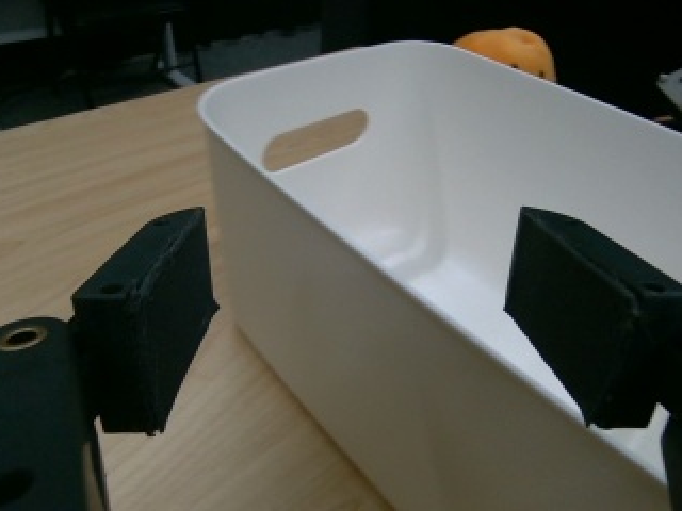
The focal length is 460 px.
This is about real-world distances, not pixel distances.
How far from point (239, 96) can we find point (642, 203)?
215 millimetres

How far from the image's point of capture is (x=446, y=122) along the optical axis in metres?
0.306

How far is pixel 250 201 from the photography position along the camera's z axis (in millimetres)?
193

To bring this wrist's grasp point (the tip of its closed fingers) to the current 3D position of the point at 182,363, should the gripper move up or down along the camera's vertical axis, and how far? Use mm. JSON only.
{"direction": "down", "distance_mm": 25}

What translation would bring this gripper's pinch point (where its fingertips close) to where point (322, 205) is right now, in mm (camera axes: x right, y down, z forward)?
(-15, -29, 200)

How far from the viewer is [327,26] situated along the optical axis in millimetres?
1628

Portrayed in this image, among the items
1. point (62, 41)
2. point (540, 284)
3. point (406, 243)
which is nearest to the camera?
point (540, 284)

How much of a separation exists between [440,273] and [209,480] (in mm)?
201

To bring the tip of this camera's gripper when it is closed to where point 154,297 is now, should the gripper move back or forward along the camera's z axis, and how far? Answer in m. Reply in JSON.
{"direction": "back", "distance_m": 0.031}

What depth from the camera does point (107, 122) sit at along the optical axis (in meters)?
0.479

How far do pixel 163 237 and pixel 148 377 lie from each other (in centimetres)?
2.8

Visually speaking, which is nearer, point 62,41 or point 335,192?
point 335,192

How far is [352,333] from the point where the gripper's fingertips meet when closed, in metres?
0.076

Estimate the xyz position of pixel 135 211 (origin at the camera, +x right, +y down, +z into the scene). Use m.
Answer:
(-0.169, -0.036, 0.377)

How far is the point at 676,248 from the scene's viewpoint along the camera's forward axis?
0.237 meters

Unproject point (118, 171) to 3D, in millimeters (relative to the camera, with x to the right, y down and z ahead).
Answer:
(-203, -77, 416)

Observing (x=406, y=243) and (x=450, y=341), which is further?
(x=406, y=243)

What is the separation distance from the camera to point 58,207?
0.371 metres

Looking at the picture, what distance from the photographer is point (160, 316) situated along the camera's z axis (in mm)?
79

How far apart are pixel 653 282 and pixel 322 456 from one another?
0.679 feet

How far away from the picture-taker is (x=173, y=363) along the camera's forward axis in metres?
0.085

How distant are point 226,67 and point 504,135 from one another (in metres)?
2.163

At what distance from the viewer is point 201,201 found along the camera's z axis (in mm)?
395

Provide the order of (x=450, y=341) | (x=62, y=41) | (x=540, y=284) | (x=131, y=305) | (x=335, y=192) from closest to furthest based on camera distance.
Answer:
(x=131, y=305) < (x=540, y=284) < (x=450, y=341) < (x=335, y=192) < (x=62, y=41)

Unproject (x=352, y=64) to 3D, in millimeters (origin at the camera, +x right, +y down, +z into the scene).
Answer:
(7, -112, 272)

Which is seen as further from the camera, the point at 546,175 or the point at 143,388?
the point at 546,175

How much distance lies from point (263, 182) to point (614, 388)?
13.4 cm
